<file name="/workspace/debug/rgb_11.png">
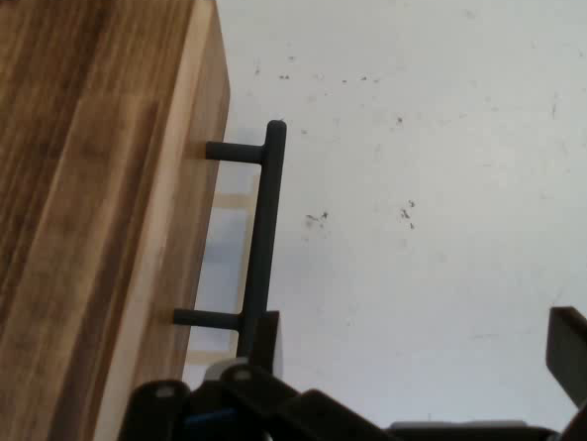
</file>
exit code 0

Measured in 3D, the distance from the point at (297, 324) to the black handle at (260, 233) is 78 millimetres.
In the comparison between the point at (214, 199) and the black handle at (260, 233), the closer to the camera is the black handle at (260, 233).
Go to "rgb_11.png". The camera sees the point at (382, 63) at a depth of 553 millimetres.
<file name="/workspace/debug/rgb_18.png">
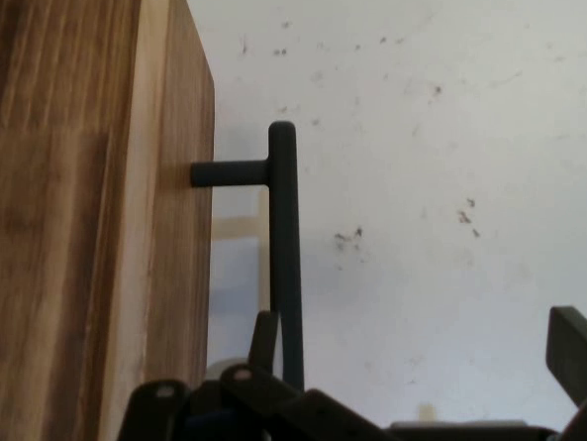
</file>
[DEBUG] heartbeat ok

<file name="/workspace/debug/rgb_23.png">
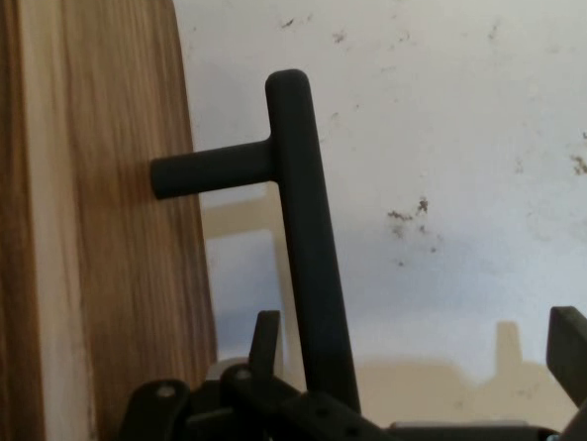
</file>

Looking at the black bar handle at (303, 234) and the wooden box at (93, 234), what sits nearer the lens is the wooden box.
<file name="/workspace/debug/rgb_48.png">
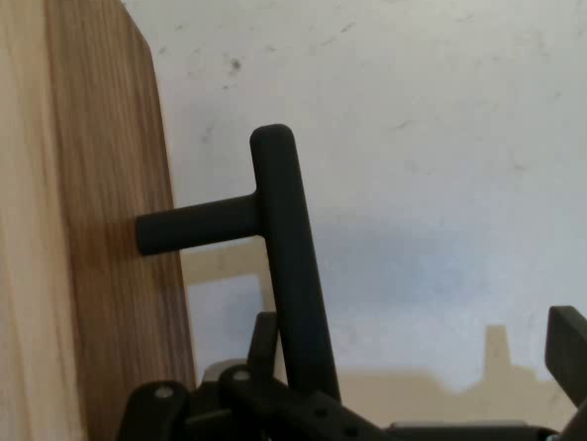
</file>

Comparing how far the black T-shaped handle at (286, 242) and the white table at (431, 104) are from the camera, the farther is the white table.
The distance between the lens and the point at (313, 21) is 279 millimetres.
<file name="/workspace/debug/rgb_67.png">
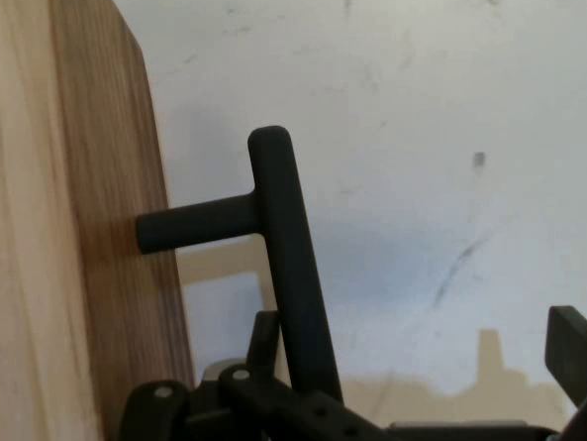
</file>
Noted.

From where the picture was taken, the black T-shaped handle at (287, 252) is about 169 millimetres away.
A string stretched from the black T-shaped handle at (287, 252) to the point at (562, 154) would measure 157 millimetres.
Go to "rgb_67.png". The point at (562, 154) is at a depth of 263 millimetres.
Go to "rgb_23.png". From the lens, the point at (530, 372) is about 229 millimetres away.
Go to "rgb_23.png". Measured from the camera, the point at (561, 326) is 160 millimetres away.
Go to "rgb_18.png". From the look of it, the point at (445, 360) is 325 millimetres from the camera.
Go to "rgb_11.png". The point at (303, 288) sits 444 millimetres from the camera.
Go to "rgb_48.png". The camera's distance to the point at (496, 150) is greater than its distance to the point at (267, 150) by 83 millimetres.
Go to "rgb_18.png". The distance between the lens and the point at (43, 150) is 242 millimetres.
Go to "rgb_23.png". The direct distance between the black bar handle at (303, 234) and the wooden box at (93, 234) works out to 66 millimetres.
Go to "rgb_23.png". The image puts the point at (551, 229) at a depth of 237 millimetres.
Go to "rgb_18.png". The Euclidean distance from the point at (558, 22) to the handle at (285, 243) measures 265 millimetres.
